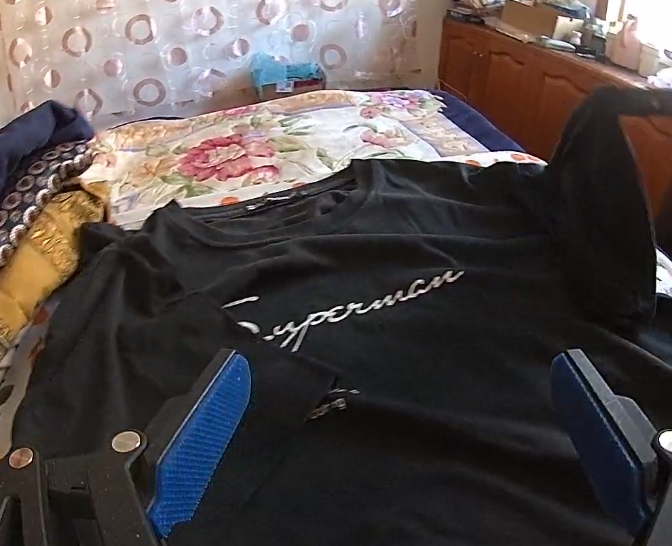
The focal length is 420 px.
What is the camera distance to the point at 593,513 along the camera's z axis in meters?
0.180

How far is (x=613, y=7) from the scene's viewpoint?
1.364 meters

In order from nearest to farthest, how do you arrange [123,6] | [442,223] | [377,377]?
[377,377] < [442,223] < [123,6]

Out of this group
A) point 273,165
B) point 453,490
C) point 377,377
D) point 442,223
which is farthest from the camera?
point 273,165

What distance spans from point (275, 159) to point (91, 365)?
861 millimetres

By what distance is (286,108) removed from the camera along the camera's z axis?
1310 millimetres

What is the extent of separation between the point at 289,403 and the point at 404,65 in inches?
86.50

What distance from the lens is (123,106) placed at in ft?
5.757

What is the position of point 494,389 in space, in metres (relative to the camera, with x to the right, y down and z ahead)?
(0.099, 0.076, 0.249)

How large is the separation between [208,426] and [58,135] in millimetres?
350

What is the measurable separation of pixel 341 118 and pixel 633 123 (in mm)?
1013

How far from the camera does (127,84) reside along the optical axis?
169.6cm

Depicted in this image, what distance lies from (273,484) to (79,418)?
13.2 centimetres

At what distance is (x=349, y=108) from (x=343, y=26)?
0.856 m

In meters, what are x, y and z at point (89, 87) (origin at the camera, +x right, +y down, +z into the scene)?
(-1.225, -0.848, 1.631)

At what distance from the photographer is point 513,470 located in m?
0.208

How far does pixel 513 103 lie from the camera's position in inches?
65.71

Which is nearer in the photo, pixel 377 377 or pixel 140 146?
pixel 377 377

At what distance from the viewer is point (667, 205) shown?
1115 mm

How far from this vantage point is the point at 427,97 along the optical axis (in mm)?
1438

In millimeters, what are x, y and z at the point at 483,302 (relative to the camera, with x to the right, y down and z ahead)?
(113, 23, 310)

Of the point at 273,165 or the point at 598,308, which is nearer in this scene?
the point at 598,308

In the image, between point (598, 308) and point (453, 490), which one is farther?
point (598, 308)
